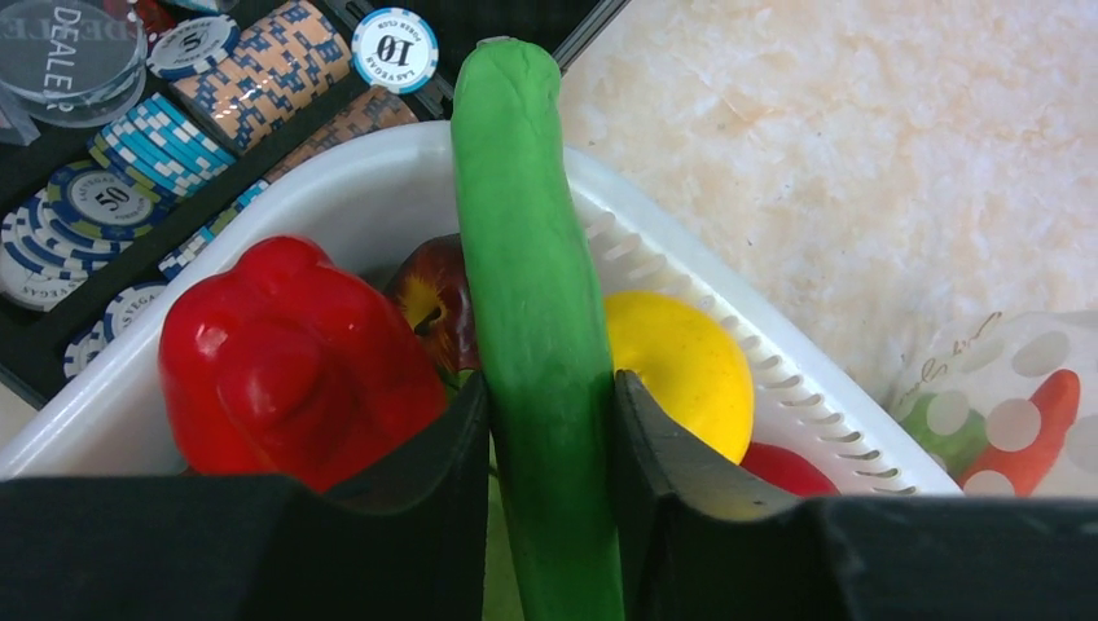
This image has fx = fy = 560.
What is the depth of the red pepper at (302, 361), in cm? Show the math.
Real span ≈ 6.2 cm
Edges: (178, 445), (390, 303)
Apparent span = √((390 - 178)² + (445 - 303)²) = 255 px
Depth = focal length · real span / apparent span = 560 · 6.2 / 255 = 13.6 cm
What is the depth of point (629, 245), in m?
0.20
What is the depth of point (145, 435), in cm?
16.1
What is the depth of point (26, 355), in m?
0.21
